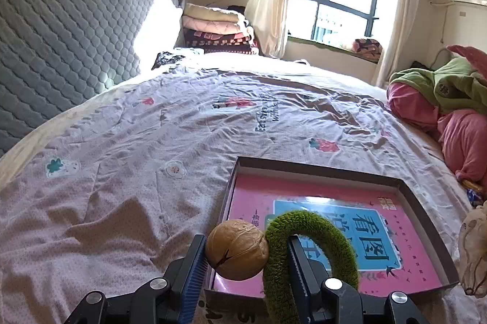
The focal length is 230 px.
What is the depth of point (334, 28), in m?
2.697
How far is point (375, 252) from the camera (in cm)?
24.4
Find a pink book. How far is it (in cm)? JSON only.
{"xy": [412, 242], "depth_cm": 25.5}
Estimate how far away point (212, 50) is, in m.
1.621
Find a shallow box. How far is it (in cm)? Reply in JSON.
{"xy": [423, 217], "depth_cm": 27.1}
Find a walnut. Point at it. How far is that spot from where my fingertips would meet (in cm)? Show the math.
Where the fingertips would meet: at (248, 241), depth ≈ 13.1 cm
Walnut: at (236, 249), depth ≈ 10.4 cm
Ahead = object depth − fingertip depth = 10.4 − 13.1 = -2.7 cm
Right of the fingertips ≈ -0.5 cm
Down from the fingertips ≈ -0.3 cm
Distance = √(ahead² + right² + down²) = √((-2.7)² + (-0.5)² + (-0.3)²) = 2.8 cm
